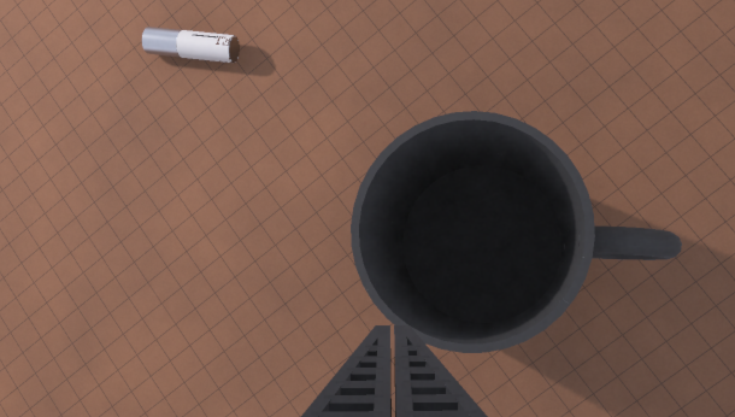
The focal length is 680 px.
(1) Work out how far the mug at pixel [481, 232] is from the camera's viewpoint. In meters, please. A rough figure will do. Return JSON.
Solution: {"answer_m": 0.33}
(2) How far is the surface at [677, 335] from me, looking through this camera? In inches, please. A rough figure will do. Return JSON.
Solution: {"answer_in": 12}
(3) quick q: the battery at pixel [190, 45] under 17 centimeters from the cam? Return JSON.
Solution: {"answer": false}
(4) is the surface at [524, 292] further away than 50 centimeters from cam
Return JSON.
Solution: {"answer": false}
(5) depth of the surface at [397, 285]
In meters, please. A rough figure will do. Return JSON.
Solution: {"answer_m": 0.28}
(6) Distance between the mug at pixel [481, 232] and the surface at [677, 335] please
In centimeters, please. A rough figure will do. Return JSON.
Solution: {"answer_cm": 10}
